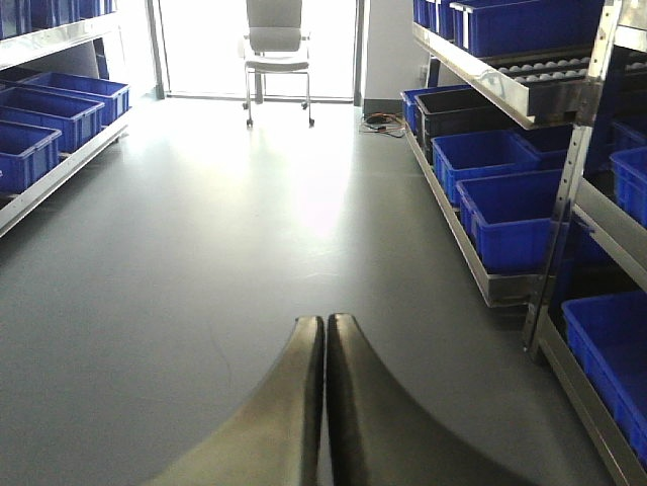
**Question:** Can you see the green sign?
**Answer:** no

